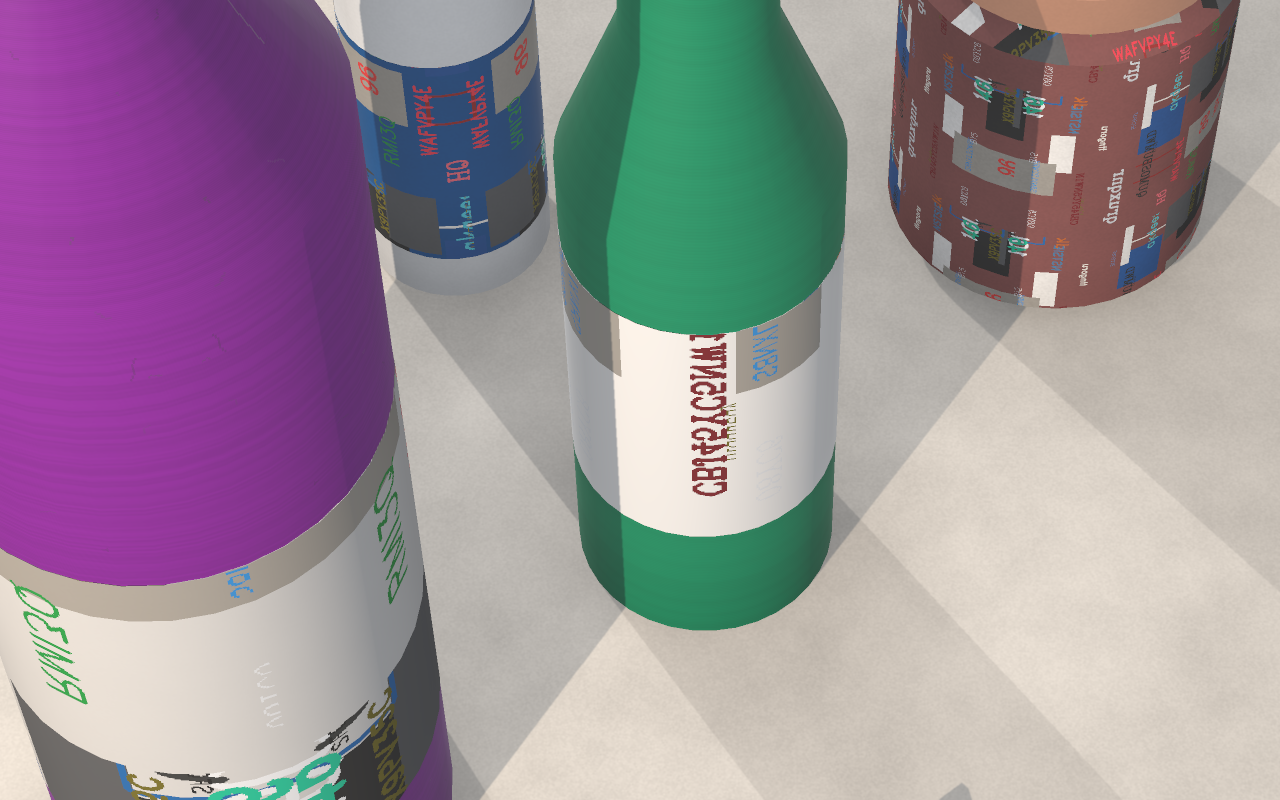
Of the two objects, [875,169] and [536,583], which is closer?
[536,583]

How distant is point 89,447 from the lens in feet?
1.822

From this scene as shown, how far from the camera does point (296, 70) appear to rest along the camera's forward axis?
1.767 feet

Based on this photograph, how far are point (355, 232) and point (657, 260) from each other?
4.12 inches

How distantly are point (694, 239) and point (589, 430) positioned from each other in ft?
0.280

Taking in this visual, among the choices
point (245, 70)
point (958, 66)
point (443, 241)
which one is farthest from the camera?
point (443, 241)

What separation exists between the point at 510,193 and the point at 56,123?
0.293m

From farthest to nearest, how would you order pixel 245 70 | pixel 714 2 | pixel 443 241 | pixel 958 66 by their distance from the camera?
pixel 443 241 > pixel 958 66 > pixel 714 2 > pixel 245 70

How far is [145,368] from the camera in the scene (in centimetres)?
53.9

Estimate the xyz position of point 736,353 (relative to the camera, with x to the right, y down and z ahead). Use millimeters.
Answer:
(20, -10, 677)

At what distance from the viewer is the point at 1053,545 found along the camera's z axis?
0.775m

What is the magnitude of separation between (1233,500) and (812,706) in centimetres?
11.6

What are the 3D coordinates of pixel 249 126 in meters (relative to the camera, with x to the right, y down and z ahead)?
(-0.063, -0.044, 0.528)

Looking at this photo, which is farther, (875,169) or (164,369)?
(875,169)

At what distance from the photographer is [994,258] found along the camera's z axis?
0.798 metres

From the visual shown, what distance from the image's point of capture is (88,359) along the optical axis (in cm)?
53.5

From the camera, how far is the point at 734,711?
0.751m

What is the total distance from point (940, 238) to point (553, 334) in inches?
3.87

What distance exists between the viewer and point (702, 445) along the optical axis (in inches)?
27.65

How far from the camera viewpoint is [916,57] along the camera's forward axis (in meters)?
0.769

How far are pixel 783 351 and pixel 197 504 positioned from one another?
0.512 feet

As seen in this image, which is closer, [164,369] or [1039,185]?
[164,369]

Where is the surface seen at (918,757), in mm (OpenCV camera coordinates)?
(63, 81, 743)
